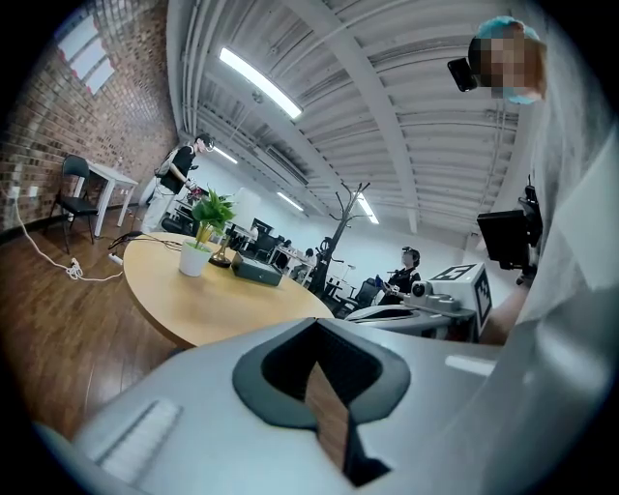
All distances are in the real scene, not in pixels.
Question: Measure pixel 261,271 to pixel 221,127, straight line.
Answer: Straight line: 156.4 in.

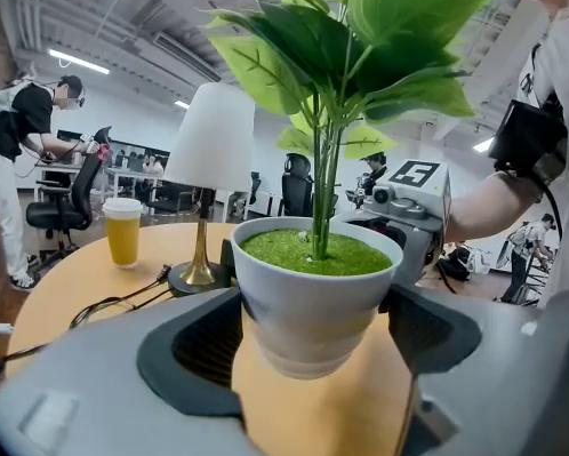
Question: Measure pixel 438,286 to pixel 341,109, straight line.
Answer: Straight line: 128.1 in.

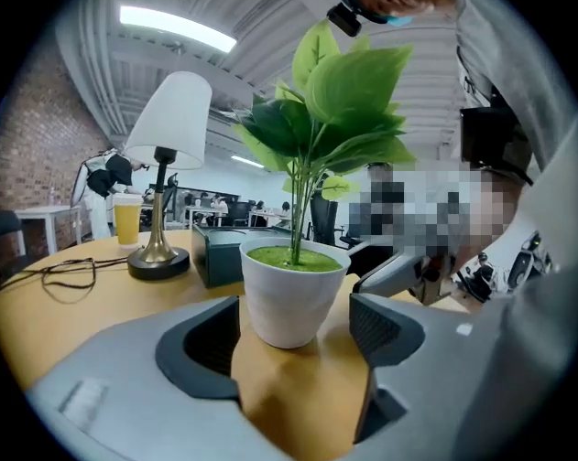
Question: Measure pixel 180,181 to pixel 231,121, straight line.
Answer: Straight line: 114.9 in.

